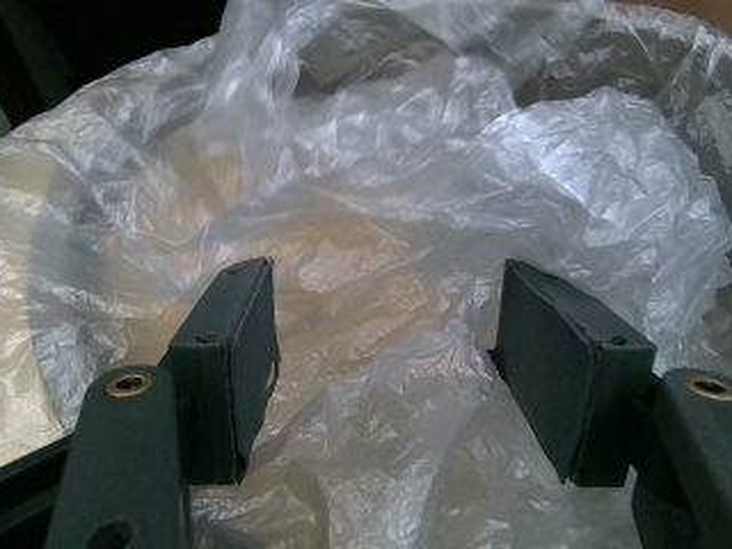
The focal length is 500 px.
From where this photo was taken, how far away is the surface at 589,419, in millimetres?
The depth is 76 millimetres.
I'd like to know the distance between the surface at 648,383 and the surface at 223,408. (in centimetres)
Around 6.3 centimetres, point to point.
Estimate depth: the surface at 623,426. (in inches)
It's about 3.0 inches away.
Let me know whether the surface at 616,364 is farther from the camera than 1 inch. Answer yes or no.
Yes.
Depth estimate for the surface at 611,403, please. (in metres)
Looks like 0.075 metres.
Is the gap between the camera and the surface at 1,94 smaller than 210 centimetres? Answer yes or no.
Yes.
